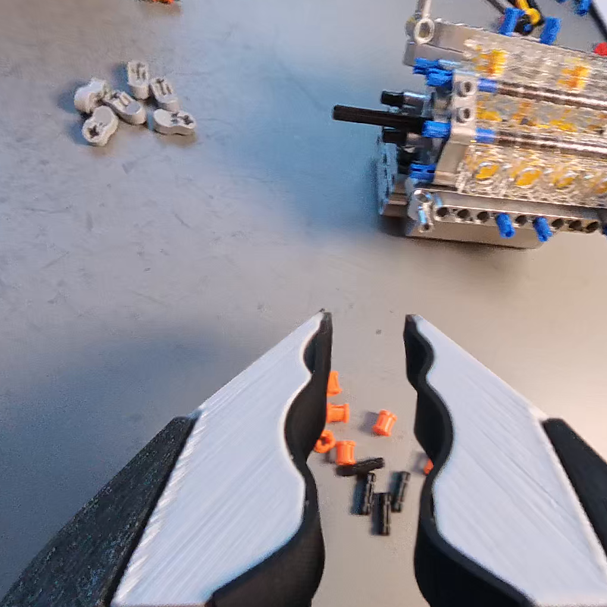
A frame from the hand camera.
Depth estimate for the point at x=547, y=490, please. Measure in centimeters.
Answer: About 7.1cm.
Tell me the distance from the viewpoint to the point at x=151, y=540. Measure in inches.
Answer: About 2.8in.
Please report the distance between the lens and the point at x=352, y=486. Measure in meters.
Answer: About 0.169m.
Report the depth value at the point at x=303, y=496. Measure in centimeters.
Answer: About 7.5cm.
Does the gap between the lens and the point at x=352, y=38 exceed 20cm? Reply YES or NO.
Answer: YES.
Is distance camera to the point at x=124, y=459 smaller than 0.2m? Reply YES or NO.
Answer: YES.
